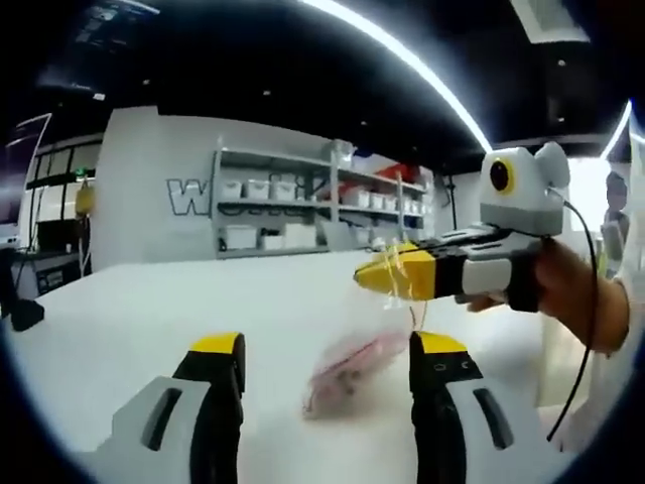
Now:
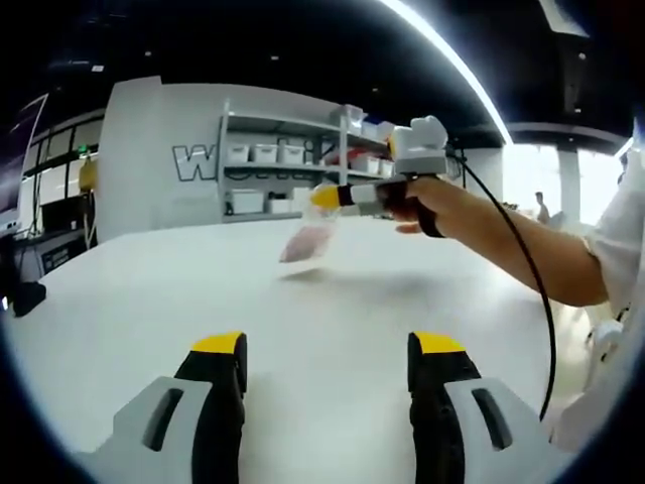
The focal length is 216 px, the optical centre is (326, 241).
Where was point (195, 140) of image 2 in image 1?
[189, 174]
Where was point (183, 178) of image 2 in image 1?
[177, 212]
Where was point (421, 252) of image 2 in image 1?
hidden
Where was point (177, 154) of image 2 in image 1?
[172, 187]
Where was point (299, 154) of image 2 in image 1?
[291, 190]
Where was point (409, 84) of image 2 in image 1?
[396, 115]
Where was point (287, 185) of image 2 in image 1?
[279, 221]
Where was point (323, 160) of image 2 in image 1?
[314, 196]
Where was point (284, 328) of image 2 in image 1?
[280, 357]
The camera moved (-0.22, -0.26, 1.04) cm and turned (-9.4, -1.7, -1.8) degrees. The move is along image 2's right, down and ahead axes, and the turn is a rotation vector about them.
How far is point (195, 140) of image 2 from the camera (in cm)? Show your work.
Same point in image 1: (189, 174)
Lens distortion: too large to triangulate
Estimated depth ≈ 207.1 cm
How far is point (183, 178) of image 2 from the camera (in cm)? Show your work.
Same point in image 1: (177, 212)
Lens distortion: too large to triangulate
Estimated depth ≈ 209.5 cm
